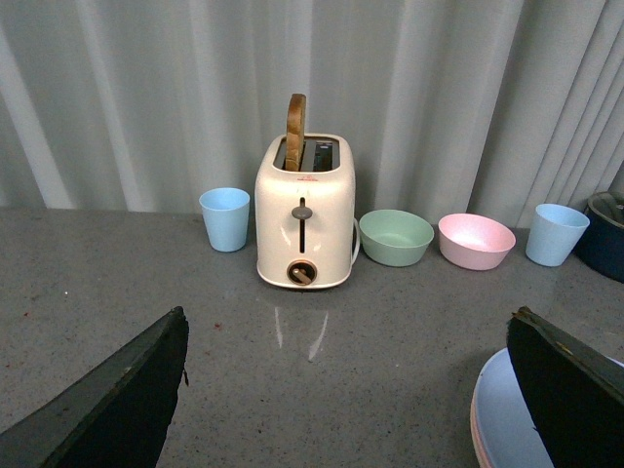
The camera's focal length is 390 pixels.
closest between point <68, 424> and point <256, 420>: Point <68, 424>.
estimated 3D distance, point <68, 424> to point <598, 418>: 93 millimeters.
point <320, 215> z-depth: 468 millimeters.
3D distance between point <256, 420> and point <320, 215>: 233 millimeters.
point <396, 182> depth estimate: 694 millimeters.
